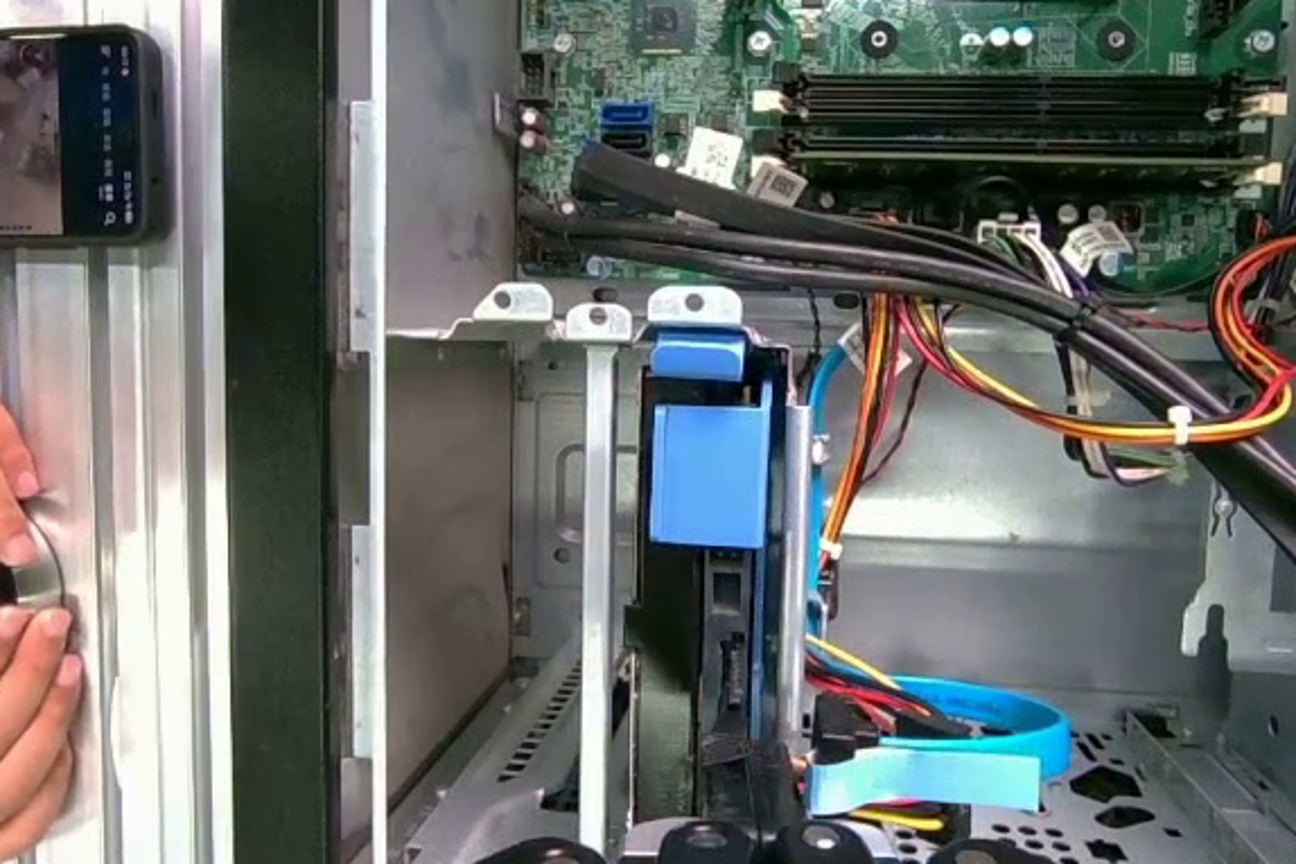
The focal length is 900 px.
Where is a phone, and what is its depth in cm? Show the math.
Position in the image: (66, 100)
Endpoints: (67, 28), (67, 244)
Size in pixels = 244 − 28 = 216 px
Real size ≈ 7.8 cm
Depth = focal length × real size / size in pixels = 900 × 7.8 / 216 = 32.5 cm
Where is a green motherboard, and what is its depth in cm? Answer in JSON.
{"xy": [624, 16], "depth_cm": 29.7}
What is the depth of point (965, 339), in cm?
30.9
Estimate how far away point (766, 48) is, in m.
0.29
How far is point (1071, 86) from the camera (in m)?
0.28
